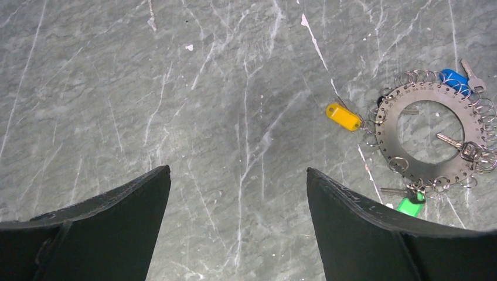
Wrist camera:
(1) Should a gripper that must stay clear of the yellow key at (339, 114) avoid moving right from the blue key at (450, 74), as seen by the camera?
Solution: No
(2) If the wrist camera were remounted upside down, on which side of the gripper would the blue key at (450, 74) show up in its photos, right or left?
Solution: Left
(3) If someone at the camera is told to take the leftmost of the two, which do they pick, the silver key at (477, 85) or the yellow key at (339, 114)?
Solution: The yellow key
